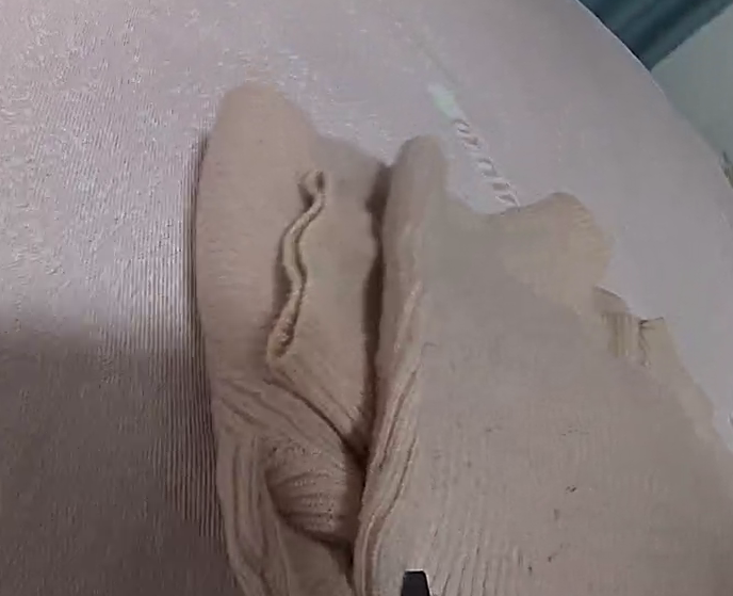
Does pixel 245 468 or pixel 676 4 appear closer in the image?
pixel 245 468

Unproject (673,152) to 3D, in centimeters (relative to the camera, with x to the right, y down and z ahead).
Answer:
(45.2, -23.2, 89.5)

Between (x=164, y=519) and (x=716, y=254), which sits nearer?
(x=164, y=519)

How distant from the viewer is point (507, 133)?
0.416 m

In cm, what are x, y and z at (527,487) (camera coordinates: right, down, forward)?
(4.9, 5.6, 18.9)

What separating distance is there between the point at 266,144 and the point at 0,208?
0.103 metres

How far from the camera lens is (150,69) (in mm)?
224

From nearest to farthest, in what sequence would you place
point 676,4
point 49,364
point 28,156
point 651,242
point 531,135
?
point 49,364 → point 28,156 → point 531,135 → point 651,242 → point 676,4

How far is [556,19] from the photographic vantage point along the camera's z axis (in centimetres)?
87.7

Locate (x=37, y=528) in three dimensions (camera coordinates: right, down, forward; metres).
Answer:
(-0.066, 0.043, 0.113)

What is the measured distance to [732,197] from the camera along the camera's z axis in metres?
1.176

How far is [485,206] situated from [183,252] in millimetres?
184

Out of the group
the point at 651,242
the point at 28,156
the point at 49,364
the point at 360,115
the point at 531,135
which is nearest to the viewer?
the point at 49,364

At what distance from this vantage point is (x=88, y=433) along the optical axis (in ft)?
0.435

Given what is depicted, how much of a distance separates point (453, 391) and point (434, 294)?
0.038 meters

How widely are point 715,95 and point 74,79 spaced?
2304 millimetres

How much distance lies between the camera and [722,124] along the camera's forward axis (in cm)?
204.7

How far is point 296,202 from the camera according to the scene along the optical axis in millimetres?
220

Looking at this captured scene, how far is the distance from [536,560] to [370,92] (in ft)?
0.770

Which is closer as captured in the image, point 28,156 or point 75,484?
point 75,484

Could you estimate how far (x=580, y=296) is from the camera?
28.3cm

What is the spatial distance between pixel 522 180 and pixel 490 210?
0.219ft

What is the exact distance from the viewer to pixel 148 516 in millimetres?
130
